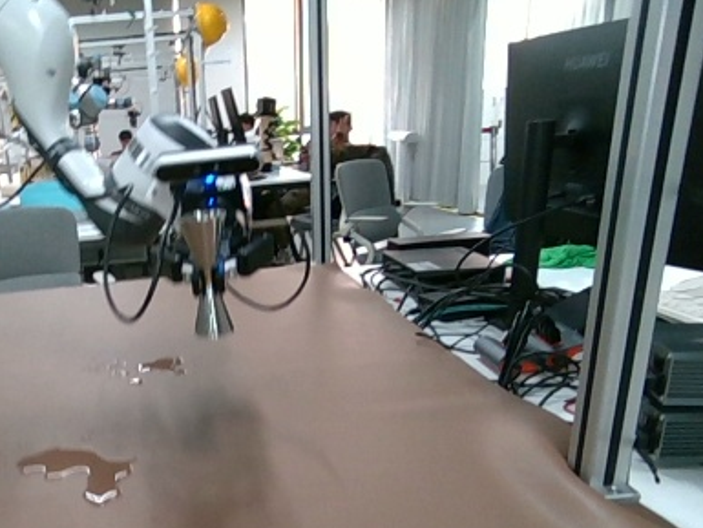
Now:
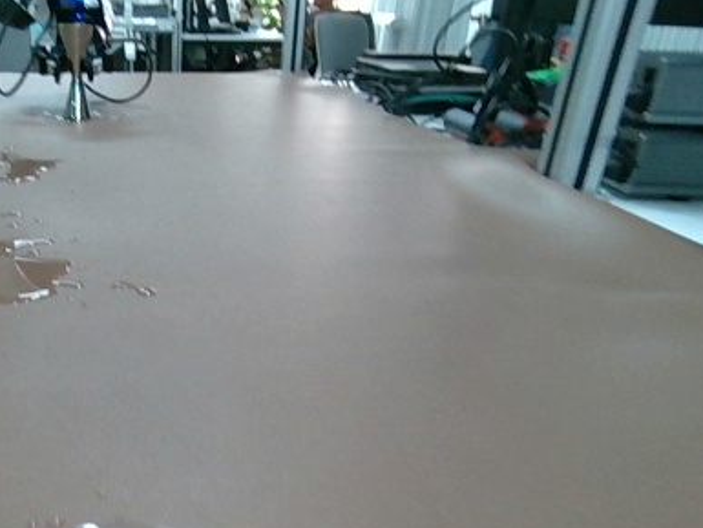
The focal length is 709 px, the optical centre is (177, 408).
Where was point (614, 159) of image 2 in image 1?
[640, 430]
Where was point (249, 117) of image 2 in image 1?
[293, 357]
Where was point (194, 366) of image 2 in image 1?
out of view
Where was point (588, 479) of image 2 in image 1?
out of view
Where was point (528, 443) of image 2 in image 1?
out of view
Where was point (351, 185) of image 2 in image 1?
[399, 482]
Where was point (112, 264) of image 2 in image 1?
out of view
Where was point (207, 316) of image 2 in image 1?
out of view
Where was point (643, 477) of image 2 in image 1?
out of view
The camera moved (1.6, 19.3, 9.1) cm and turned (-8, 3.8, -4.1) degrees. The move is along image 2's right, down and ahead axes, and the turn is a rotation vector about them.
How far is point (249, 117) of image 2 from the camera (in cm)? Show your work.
In image 1: (293, 357)
Lens distortion: small
Corrected for the turn = (293, 357) rotated by (8, -3.8, 4.1) degrees = (254, 264)
Shift in y = 264 - 117 = 147 px
Pixels from centre = 264 - 408 = -144 px
Depth = (focal length * move down - pixels from centre * move ahead) / shift = (709 * 19.3 - (-144) * 9.1) / 147 = (13683.7 - (-1310.4)) / 147 = 14994.1 / 147 = 102.0 cm
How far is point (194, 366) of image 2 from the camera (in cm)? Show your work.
In image 1: out of view, so can't triangulate
Depth ~ 32.5 cm
